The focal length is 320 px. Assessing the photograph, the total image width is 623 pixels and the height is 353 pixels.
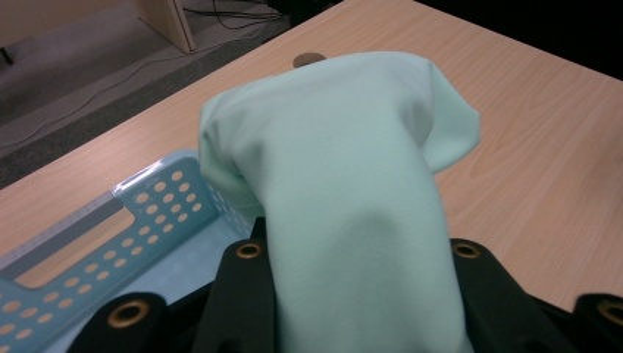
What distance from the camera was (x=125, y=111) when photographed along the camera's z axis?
4.612ft

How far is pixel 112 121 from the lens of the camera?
1.37m

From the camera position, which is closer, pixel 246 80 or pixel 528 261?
pixel 528 261

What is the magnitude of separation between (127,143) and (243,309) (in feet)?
1.23

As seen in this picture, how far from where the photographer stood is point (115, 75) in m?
1.55

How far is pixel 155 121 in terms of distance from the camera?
0.39 m

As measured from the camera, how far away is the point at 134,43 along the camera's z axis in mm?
1707

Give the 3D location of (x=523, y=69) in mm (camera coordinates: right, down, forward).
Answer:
(292, -147, 434)

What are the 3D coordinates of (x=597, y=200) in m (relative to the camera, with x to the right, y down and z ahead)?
(0.283, 0.024, 0.313)

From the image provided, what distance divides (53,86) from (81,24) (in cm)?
55.7

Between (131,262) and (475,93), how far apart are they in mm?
428

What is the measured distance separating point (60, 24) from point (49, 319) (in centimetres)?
143.0

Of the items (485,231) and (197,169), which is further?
(485,231)

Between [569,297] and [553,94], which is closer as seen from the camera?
[569,297]

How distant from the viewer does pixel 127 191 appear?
232 mm

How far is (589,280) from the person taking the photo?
268 millimetres

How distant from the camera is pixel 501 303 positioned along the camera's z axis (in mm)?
62
